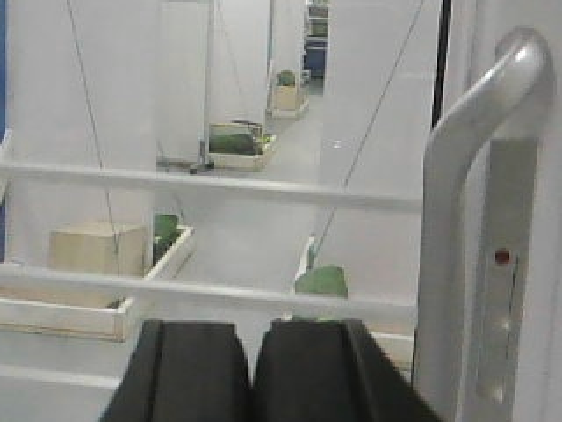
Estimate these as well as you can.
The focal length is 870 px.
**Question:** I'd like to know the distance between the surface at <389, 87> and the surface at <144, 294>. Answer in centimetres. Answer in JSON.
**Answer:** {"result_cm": 19.3}

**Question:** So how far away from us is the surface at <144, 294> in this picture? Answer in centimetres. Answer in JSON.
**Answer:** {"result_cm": 53.1}

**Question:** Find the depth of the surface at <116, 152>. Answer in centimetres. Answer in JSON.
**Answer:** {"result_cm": 53.7}

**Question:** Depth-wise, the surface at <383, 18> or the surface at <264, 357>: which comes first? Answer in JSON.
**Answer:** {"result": "surface at <264, 357>"}

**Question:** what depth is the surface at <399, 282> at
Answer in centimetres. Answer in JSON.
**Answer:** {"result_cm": 52.6}

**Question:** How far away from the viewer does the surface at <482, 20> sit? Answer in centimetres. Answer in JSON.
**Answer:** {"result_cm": 47.7}

